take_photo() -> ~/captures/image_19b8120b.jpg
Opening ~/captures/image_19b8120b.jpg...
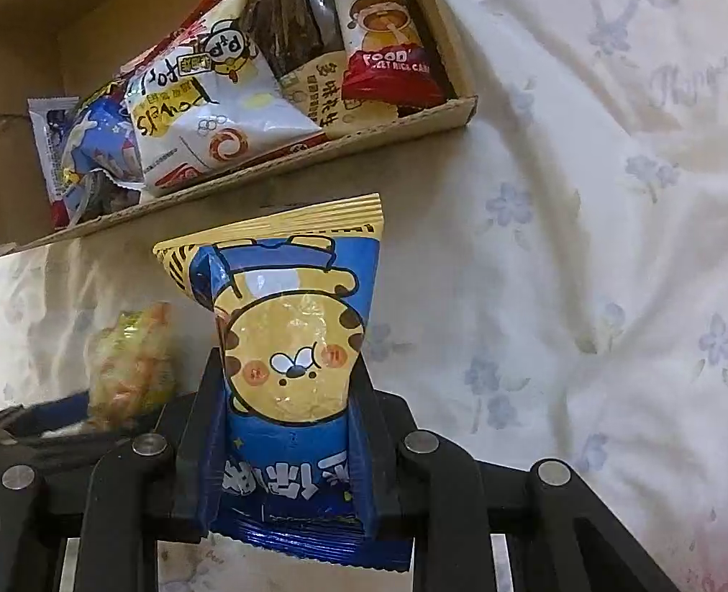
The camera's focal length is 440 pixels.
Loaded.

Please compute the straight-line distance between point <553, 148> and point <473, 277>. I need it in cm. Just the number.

7.1

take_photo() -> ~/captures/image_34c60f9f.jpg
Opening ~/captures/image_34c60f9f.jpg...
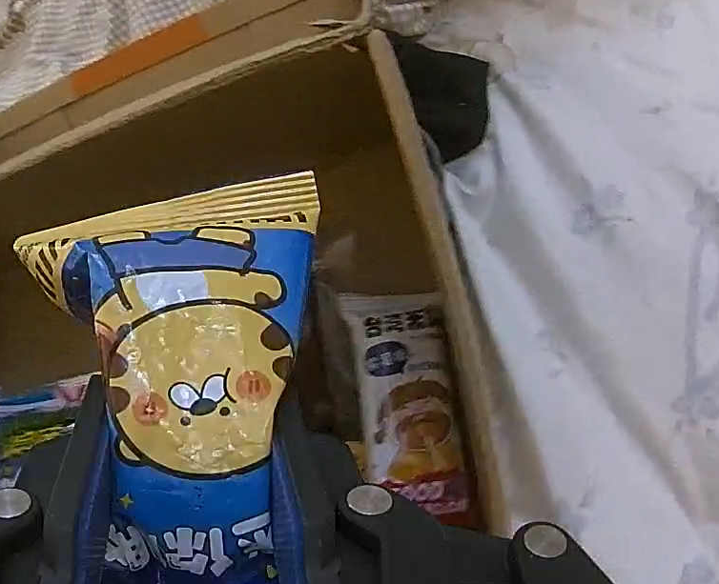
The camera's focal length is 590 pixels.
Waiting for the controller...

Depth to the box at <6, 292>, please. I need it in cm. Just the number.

29.4

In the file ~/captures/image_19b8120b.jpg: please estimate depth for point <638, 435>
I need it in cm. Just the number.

16.0

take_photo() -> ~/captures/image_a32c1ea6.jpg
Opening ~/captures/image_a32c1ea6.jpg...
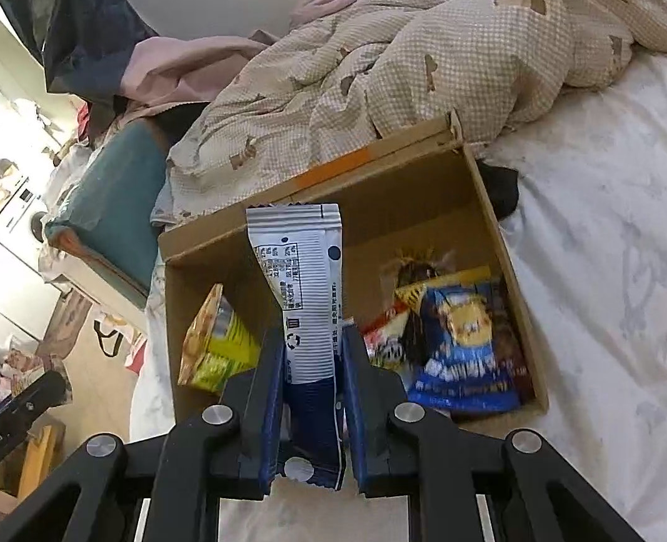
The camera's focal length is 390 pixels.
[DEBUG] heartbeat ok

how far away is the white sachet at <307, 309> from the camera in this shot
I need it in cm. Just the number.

10.7

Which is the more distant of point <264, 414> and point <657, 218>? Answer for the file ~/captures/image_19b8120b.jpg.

point <657, 218>

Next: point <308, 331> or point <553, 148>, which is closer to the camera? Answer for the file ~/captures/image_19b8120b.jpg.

point <308, 331>

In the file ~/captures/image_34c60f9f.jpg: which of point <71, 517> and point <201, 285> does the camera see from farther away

point <201, 285>

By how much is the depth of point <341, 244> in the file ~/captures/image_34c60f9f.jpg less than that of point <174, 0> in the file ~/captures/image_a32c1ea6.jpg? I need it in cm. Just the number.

98.9

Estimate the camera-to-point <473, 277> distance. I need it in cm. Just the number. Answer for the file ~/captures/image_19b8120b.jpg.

19.8

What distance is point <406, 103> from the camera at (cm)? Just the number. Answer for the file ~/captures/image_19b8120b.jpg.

18.6

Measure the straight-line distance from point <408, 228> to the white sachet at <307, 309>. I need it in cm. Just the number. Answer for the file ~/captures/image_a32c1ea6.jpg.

26.0

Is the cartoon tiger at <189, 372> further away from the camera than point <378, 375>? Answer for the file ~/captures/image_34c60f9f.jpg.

nope

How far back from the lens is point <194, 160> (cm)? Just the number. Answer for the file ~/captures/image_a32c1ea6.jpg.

77.4

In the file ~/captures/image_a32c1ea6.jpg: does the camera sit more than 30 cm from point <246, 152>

yep

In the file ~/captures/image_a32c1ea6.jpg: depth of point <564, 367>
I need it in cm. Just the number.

24.9

